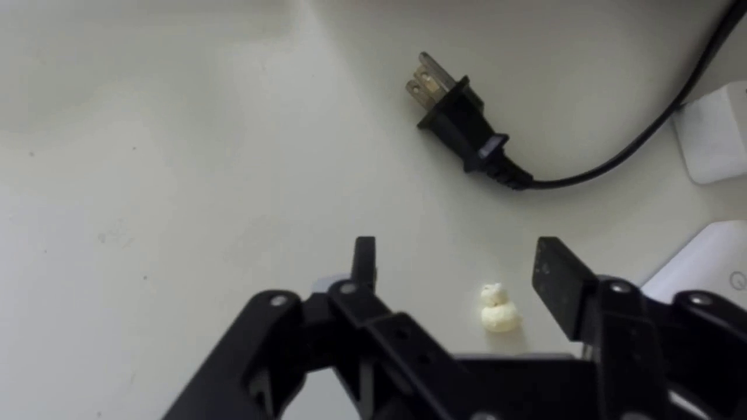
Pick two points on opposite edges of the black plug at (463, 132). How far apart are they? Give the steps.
Real span ≈ 6.3 cm
Edges: (419, 67), (497, 180)
Apparent span = √((497 - 419)² + (180 - 67)²) = 137 px
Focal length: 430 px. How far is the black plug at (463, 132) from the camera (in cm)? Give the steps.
Distance = focal length · real span / apparent span = 430 · 6.3 / 137 = 19.8 cm
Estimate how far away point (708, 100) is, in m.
0.205
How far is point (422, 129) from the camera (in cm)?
20.8
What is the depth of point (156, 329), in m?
0.182
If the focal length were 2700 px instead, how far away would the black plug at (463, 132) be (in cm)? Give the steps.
Distance = focal length · real span / apparent span = 2700 · 6.3 / 137 = 124.2 cm
